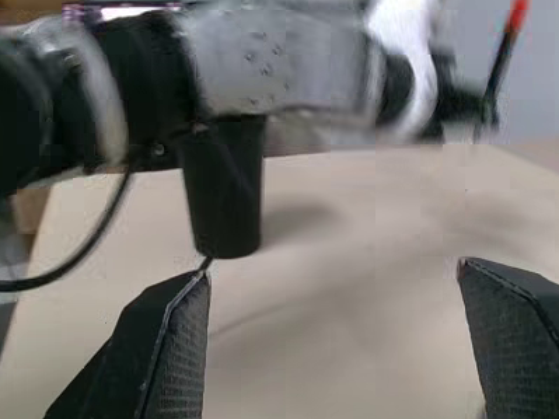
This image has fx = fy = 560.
Does the spot at (357, 44) lie farther from the camera than the spot at (122, 156)?
Yes
From where this photo was taken, how far away is the spot at (381, 97)?
320 mm
Checking: how far is the spot at (234, 342) from my camera right now?
345 mm
ok so the spot at (14, 388) and the spot at (191, 299), which one is further away from the camera in this shot
The spot at (14, 388)
